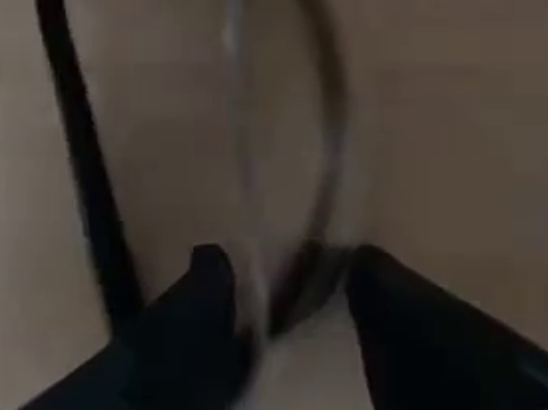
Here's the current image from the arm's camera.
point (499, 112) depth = 10.3 cm
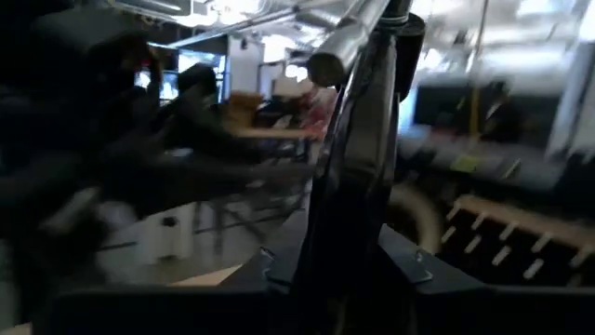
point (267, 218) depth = 326.3 cm
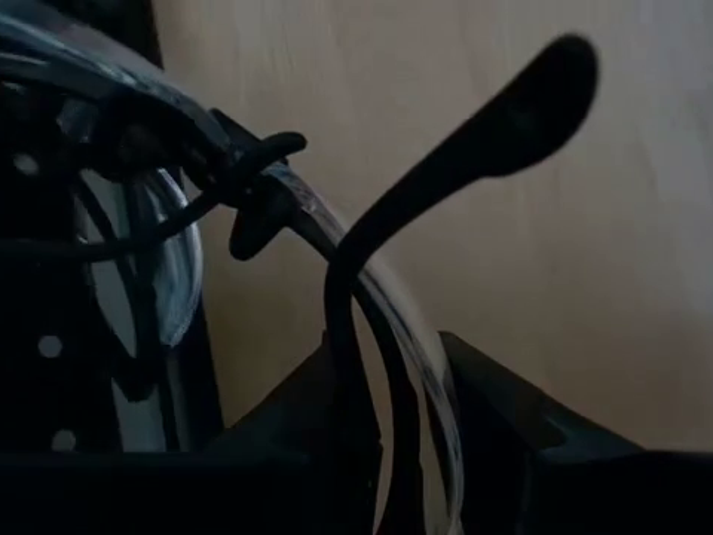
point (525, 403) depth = 7.1 cm
